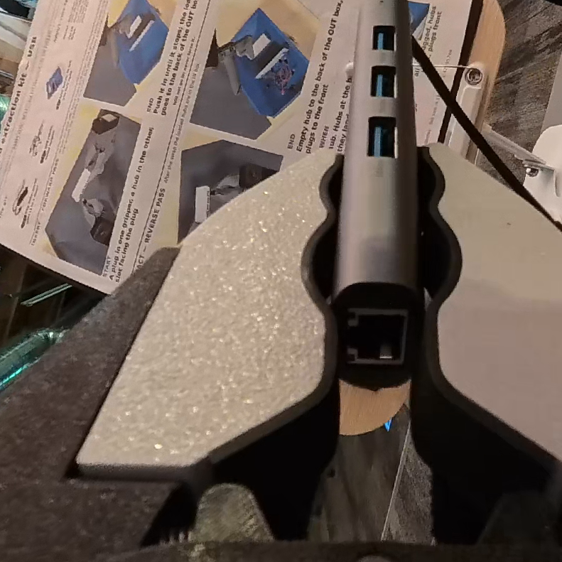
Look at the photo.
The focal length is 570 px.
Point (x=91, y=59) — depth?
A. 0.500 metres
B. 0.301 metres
A
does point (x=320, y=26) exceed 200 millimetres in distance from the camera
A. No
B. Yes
B
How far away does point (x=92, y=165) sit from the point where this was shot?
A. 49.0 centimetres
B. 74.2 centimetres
A
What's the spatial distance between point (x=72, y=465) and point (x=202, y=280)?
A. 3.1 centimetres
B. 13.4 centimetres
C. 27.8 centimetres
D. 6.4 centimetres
A
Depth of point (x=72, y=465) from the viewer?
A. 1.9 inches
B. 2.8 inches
B
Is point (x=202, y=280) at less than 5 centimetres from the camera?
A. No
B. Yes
A
